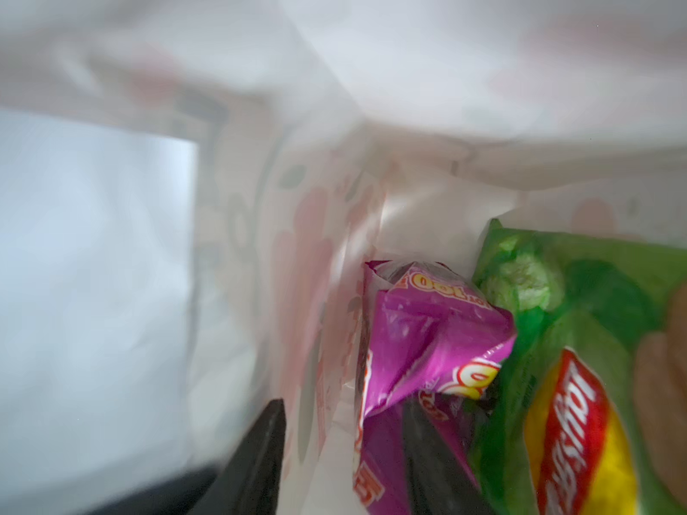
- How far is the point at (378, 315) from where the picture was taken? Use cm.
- 12.6 cm
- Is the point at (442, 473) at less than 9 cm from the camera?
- yes
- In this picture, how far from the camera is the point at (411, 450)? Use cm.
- 8.2 cm
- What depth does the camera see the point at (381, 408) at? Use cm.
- 12.6 cm
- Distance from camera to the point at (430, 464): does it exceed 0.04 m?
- yes
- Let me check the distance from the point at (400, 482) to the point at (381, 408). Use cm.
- 2.6 cm
